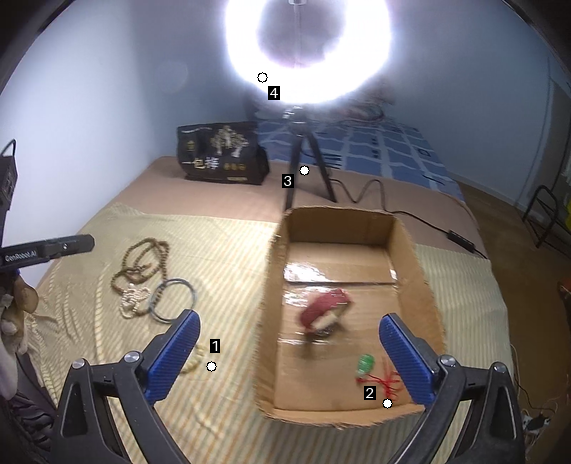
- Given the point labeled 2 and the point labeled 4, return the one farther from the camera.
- The point labeled 4
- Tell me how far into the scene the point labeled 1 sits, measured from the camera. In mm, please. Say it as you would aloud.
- Two hundred fifteen millimetres
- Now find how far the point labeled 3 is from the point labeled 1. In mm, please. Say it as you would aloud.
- Four hundred ninety-four millimetres
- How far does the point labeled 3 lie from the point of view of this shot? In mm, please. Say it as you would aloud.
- Five hundred forty-eight millimetres
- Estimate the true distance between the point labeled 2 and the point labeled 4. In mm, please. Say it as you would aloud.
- Four hundred eighty-three millimetres
